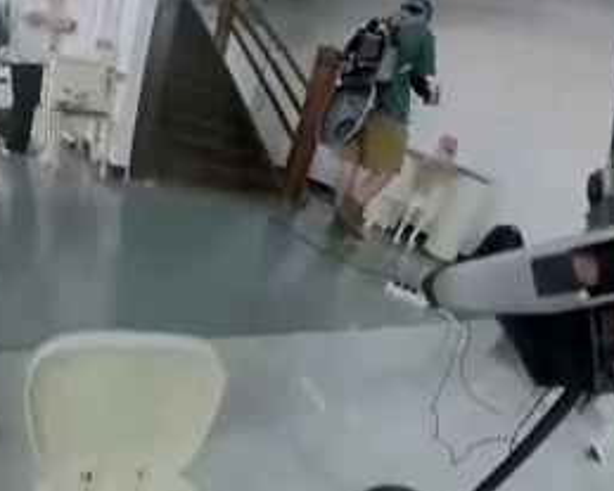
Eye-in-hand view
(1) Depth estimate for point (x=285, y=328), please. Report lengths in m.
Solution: 1.069
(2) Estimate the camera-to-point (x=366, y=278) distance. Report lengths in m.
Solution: 1.868
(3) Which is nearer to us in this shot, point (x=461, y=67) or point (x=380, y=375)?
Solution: point (x=380, y=375)
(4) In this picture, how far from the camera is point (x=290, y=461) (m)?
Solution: 0.925
